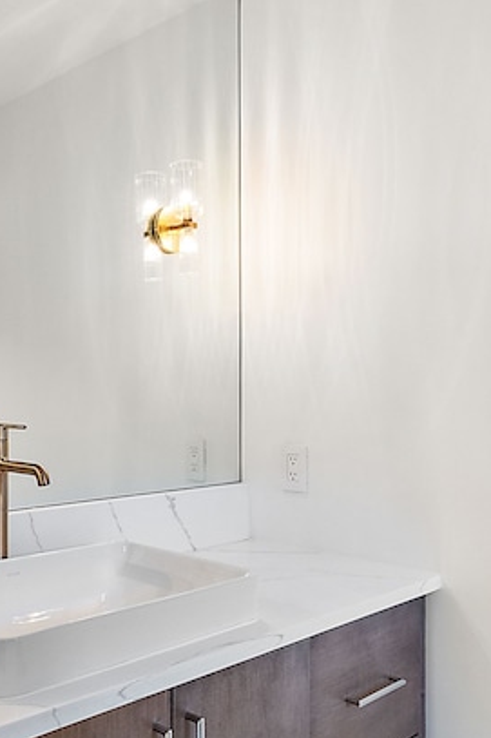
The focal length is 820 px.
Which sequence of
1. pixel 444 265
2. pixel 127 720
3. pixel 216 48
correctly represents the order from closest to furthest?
pixel 127 720, pixel 444 265, pixel 216 48

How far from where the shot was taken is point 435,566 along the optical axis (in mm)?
1865

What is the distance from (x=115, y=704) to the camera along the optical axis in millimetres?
1075

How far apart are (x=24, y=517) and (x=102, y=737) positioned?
66cm

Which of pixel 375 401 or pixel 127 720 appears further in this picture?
pixel 375 401

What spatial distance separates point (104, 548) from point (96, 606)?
0.12 m

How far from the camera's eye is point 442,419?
186cm

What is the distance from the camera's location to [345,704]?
1572mm

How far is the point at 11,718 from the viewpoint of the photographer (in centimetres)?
96

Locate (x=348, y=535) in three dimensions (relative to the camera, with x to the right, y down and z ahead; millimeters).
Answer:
(235, 400, 1999)

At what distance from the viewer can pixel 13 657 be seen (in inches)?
39.9

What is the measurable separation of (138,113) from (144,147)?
8cm

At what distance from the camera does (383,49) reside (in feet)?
6.47

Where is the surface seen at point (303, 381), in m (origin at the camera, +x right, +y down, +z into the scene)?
(0.13, 0.04, 2.10)

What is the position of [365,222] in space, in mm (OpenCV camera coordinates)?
(266, -339, 1995)

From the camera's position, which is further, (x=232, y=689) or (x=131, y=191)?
(x=131, y=191)

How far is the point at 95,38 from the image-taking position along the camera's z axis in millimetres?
1933

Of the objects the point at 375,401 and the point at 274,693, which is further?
the point at 375,401

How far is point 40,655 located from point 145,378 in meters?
1.02

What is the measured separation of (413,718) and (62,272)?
1.24 meters

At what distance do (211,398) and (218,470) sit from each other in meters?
0.19

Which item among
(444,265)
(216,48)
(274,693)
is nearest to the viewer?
(274,693)

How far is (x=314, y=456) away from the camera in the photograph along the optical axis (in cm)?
207
